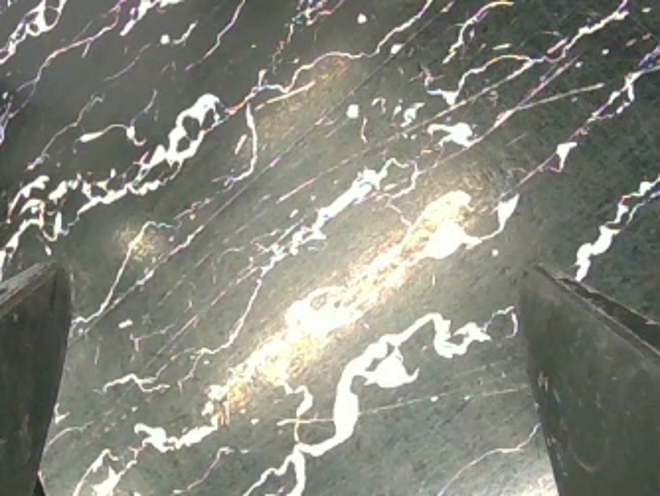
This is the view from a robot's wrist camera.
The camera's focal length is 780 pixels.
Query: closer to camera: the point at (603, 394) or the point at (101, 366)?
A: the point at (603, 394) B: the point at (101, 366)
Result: A
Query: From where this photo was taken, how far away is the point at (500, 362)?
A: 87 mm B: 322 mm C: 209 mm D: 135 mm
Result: B
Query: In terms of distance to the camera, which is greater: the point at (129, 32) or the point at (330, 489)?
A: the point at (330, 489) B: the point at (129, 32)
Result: B
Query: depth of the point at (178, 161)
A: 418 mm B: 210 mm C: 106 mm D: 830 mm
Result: A
